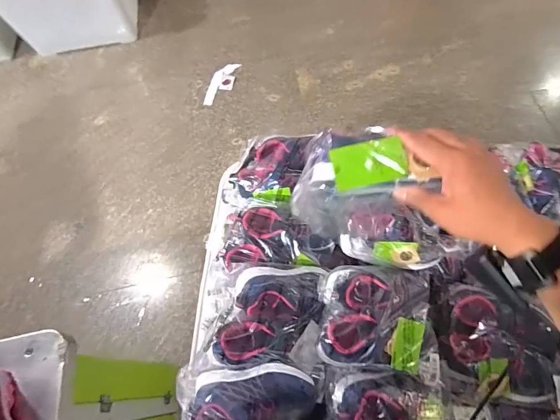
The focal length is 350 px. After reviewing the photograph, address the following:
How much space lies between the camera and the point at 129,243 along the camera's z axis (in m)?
1.59

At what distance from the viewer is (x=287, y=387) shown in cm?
53.9

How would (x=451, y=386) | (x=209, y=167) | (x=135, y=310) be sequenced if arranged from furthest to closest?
(x=209, y=167)
(x=135, y=310)
(x=451, y=386)

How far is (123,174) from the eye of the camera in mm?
1770

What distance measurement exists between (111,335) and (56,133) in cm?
112.9

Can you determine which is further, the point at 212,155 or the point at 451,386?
the point at 212,155

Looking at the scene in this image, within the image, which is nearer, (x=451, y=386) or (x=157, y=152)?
(x=451, y=386)

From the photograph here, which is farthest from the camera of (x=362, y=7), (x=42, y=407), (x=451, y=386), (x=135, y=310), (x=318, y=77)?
(x=362, y=7)

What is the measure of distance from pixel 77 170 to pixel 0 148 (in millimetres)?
473

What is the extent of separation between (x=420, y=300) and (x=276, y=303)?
0.867 ft

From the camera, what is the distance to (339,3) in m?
2.23

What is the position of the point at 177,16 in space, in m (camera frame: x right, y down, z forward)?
(-0.649, -1.252, 2.328)

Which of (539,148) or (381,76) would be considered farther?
(381,76)

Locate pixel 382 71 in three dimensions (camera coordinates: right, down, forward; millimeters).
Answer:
(577, -778, 1908)

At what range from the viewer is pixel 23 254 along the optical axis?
1.60 meters

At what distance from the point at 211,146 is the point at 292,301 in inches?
54.24

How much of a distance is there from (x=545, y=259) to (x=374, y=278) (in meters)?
0.32

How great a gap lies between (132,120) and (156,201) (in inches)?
21.33

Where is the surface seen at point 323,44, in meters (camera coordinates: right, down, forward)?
(0.262, -0.984, 2.048)

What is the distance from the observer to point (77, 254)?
1610mm

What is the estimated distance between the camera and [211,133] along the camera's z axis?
186.2cm

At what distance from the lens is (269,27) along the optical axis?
2.07 meters

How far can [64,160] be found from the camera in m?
1.82
